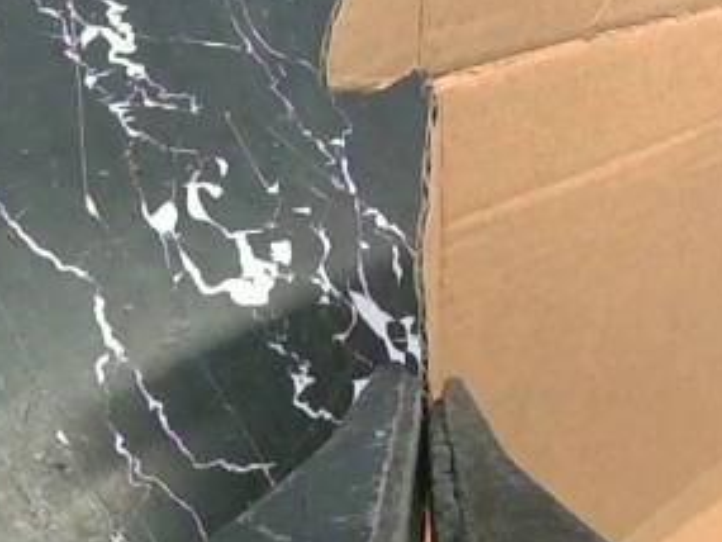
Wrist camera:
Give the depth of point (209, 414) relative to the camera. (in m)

0.265 m

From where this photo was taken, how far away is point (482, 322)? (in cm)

16.7 cm

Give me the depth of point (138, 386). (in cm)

26.1 cm

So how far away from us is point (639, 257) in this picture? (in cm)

19.5 cm

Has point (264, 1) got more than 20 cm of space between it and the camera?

yep

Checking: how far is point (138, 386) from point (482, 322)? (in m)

0.124 m

